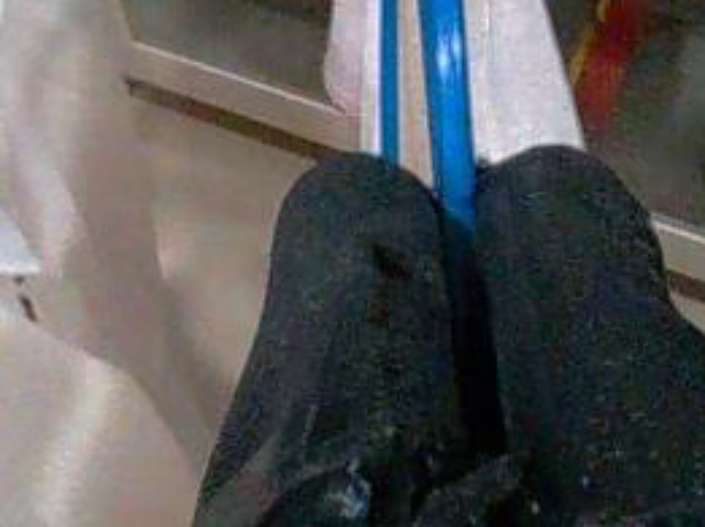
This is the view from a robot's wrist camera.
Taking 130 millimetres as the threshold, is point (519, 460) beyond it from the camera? No.
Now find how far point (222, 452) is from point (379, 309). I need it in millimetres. About 13 millimetres.
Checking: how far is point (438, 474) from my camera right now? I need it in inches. 2.5 inches from the camera.
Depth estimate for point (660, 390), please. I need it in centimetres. Its depth is about 6.6 centimetres.
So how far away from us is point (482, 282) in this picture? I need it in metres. That's 0.087 metres.
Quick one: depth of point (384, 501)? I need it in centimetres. Around 6.1 centimetres.
